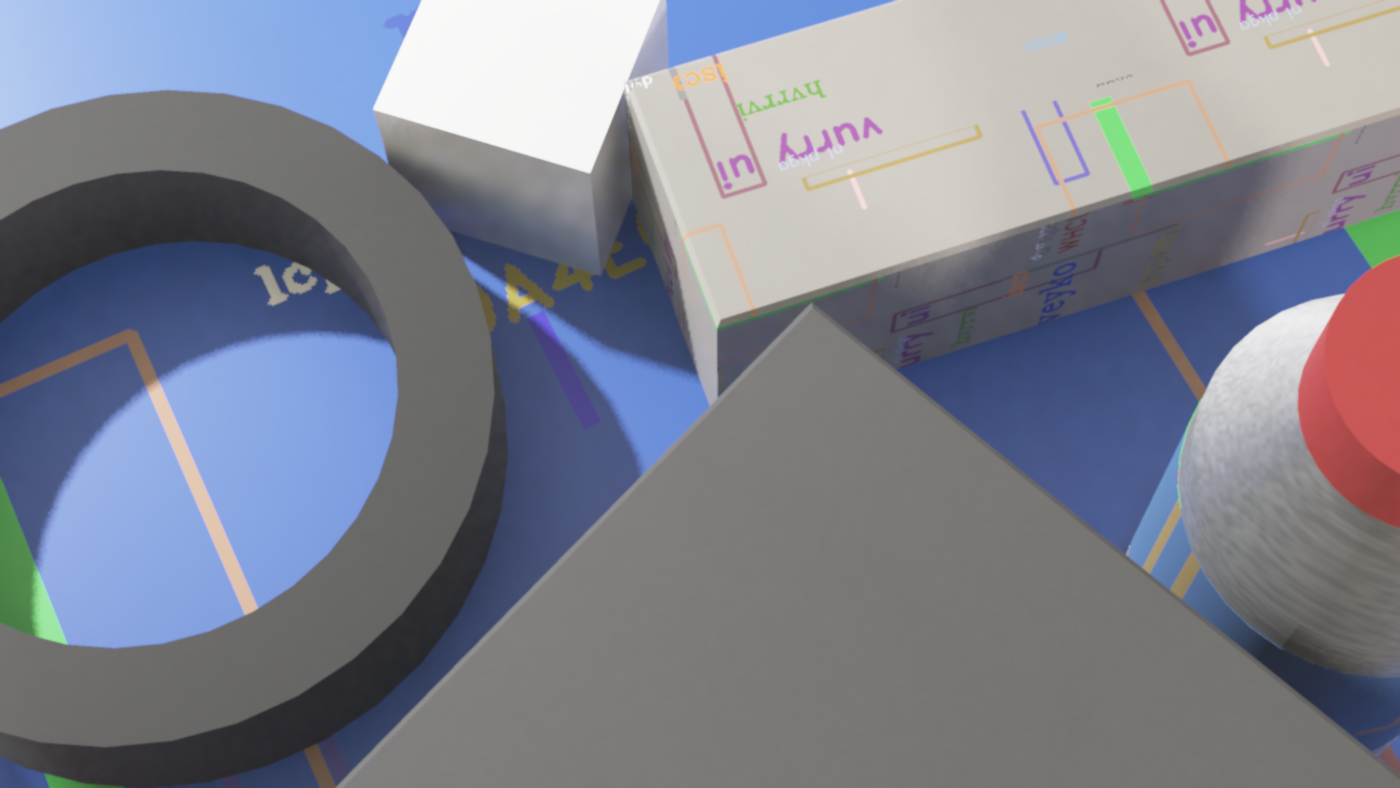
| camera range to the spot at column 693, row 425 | 267 millimetres |
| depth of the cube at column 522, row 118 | 343 millimetres |
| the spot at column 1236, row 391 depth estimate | 282 millimetres |
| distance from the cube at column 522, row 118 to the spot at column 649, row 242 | 38 millimetres |
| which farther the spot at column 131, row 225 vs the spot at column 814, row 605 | The spot at column 131, row 225 |
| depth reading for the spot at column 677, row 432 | 360 millimetres |
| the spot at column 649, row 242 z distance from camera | 372 millimetres |
